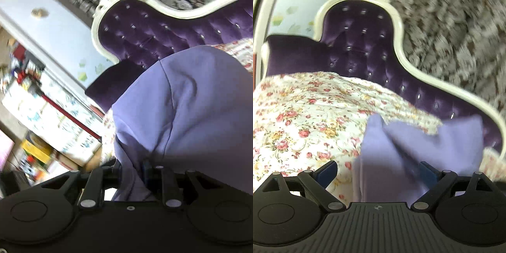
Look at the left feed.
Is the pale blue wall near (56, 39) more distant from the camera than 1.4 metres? No.
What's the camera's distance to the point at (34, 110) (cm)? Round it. Approx. 124 centimetres.
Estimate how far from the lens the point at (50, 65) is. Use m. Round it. Approx. 0.86 metres.
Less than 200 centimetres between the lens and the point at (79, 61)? Yes.
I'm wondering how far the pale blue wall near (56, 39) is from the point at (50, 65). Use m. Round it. Approx. 0.20 metres.
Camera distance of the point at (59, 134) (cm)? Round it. Approx. 140 centimetres.
